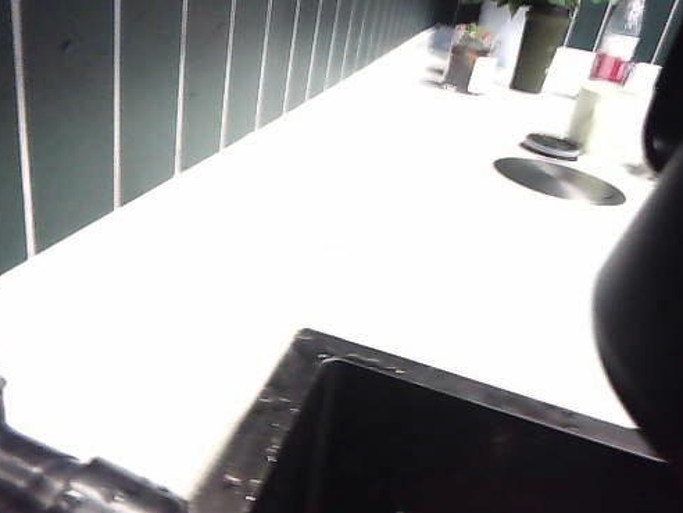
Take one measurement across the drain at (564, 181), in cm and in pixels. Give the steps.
True size ≈ 15.9 cm
Endpoints: (494, 164), (625, 197)
Size in pixels = √((625 - 494)² + (197 - 164)²) = 135 px
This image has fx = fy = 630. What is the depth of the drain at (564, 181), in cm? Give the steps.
Distance from the camera = focal length · true size / size in pixels = 630 · 15.9 / 135 = 74.2 cm
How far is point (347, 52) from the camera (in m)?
0.887
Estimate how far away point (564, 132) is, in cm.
104.9
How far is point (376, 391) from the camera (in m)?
0.377
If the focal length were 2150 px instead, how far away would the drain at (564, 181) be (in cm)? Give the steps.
Distance from the camera = focal length · true size / size in pixels = 2150 · 15.9 / 135 = 253.2 cm
